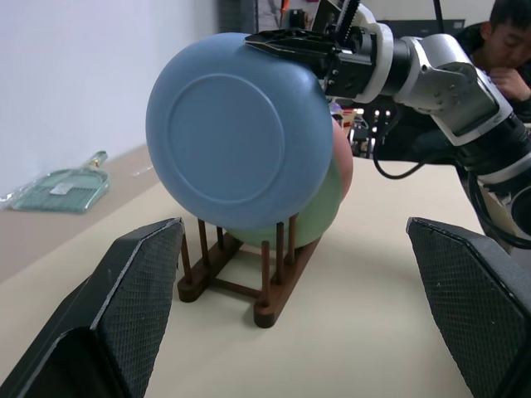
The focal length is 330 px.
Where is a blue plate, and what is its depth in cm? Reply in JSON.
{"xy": [238, 123], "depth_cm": 26.0}
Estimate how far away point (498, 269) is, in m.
0.07
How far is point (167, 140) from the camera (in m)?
0.29
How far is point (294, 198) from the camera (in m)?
0.28
